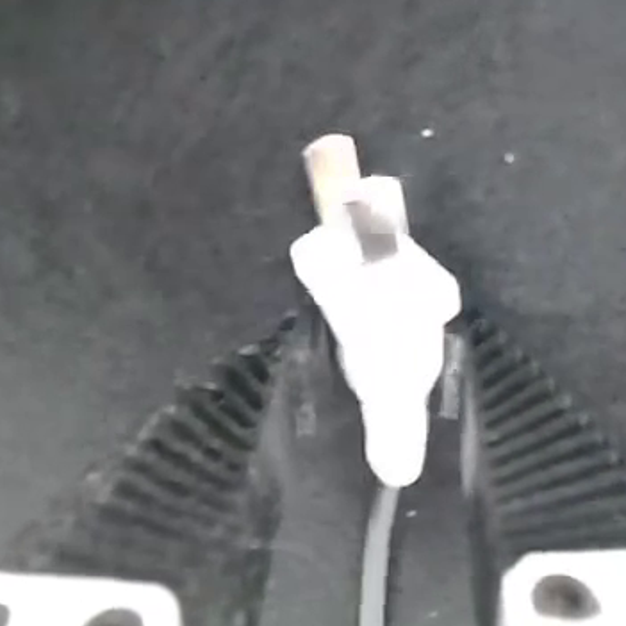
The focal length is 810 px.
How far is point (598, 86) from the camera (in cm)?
10.1
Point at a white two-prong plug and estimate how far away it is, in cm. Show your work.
Position in the image: (370, 298)
Endpoints: (328, 325), (453, 277)
Span in pixels = √((453 - 328)² + (325 - 277)²) = 134 px
Actual span ≈ 1.8 cm
Distance = focal length · actual span / span in pixels = 810 · 1.8 / 134 = 10.9 cm
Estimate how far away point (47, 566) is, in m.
0.080
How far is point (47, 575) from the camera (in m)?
0.078
